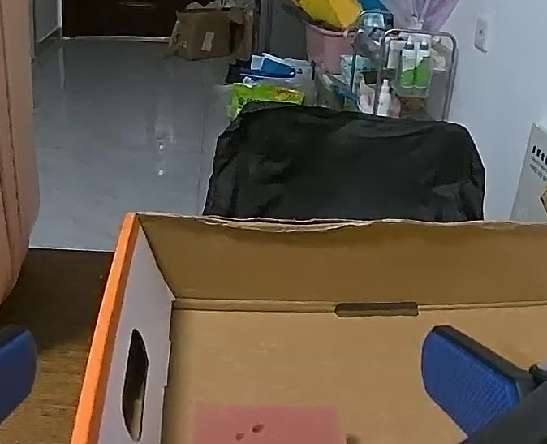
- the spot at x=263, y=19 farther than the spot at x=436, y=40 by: 1.0 m
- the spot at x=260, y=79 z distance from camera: 2.7 m
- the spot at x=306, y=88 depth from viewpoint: 2.6 m
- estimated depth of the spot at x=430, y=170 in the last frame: 1.1 m
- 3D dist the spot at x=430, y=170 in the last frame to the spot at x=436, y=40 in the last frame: 0.9 m
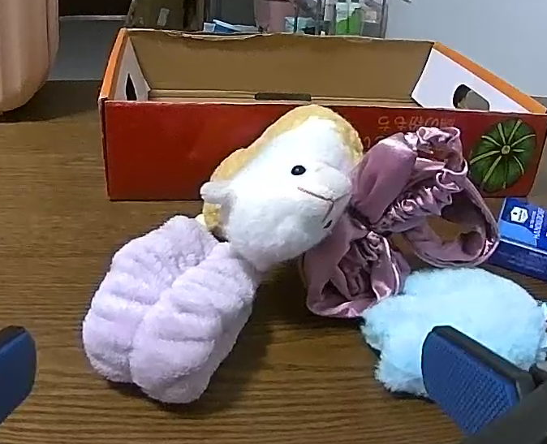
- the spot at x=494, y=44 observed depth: 1.4 m
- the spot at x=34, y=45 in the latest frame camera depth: 0.5 m
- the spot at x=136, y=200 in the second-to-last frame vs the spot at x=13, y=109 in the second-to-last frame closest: The spot at x=13, y=109 in the second-to-last frame
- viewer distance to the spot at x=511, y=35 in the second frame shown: 1.3 m
